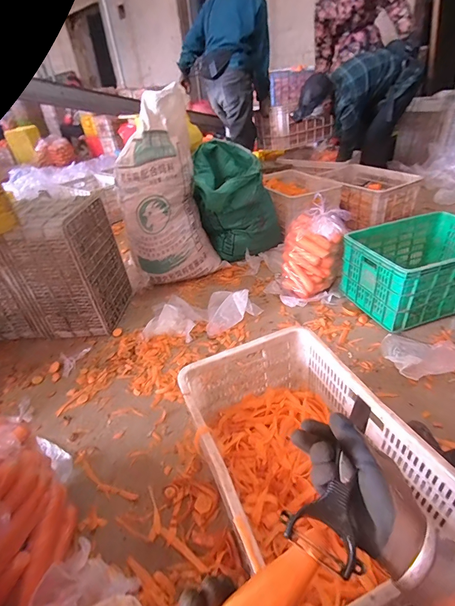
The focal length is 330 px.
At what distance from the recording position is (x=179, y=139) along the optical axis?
1.372 metres

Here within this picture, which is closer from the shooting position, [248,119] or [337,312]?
[337,312]

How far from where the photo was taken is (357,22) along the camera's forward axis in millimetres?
2127

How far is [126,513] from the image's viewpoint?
2.575 feet

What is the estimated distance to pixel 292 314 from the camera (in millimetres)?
1317

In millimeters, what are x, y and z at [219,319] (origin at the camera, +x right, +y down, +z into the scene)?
(-33, 65, 1286)

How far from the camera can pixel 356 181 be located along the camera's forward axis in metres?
1.955

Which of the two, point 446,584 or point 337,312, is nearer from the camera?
point 446,584

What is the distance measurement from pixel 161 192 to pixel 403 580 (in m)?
1.360

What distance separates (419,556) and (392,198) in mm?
1770

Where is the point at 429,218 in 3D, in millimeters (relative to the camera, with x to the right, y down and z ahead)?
(833, -350, 1348)

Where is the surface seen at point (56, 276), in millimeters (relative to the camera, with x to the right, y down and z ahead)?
(-621, -95, 1185)

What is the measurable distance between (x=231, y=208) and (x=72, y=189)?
56.75 inches

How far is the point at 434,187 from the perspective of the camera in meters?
2.279

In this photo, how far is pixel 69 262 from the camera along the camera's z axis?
1.136 metres

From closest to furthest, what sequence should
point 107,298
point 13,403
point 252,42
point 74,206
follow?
point 13,403, point 74,206, point 107,298, point 252,42

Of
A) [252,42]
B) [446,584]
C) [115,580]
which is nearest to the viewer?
[446,584]

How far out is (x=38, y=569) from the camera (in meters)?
0.626

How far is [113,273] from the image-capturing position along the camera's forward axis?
54.59 inches

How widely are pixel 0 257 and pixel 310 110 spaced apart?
1.765 m

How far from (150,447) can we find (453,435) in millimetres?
817

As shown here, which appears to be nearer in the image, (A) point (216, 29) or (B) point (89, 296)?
(B) point (89, 296)

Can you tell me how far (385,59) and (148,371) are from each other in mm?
2170
